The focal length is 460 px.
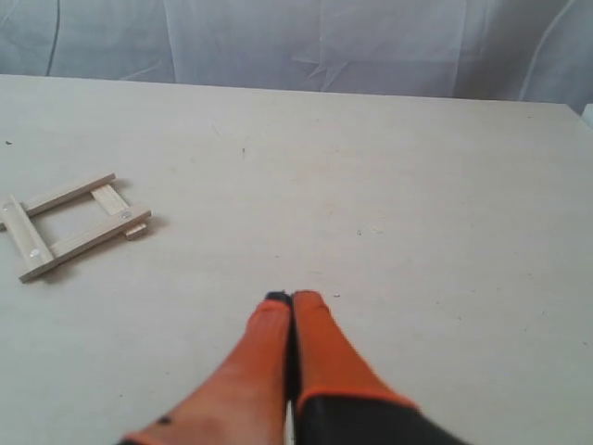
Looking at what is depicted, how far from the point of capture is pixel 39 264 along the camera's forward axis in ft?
1.169

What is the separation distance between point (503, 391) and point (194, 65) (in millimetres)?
675

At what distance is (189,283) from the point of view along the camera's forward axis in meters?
0.357

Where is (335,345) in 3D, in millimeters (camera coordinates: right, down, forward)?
(8, 27, 89)

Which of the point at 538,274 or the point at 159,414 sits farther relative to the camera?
the point at 538,274

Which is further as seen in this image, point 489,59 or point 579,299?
point 489,59

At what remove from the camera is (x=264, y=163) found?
1.653ft

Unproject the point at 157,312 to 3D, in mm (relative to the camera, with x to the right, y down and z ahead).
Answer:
(-100, 79, 333)

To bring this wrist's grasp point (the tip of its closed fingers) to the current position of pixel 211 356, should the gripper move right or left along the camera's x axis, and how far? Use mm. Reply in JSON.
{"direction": "left", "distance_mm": 55}

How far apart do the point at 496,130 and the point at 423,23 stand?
21.7 cm

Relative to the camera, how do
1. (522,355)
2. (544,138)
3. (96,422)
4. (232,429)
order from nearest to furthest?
(232,429)
(96,422)
(522,355)
(544,138)

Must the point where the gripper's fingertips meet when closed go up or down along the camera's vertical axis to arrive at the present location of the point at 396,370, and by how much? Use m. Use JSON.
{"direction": "down", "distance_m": 0.077}

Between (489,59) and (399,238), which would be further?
(489,59)

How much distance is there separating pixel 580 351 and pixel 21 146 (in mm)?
566

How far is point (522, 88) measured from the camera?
2.401 feet

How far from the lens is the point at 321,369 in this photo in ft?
0.263

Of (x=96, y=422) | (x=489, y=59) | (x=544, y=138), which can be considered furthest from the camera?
(x=489, y=59)

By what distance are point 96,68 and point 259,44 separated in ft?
0.982

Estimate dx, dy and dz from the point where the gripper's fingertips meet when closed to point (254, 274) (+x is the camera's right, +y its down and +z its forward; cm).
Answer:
(-3.2, 2.5, 24.5)

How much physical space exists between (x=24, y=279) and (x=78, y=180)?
122mm

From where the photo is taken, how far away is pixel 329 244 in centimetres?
39.8

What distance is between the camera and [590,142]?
568mm

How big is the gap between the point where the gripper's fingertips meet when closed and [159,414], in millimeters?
195

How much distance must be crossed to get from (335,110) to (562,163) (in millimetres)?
279

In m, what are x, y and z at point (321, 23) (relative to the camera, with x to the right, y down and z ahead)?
(0.040, -0.280, 0.711)

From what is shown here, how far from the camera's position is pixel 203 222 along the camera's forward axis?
0.418 metres

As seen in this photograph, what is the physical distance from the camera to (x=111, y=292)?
347 millimetres
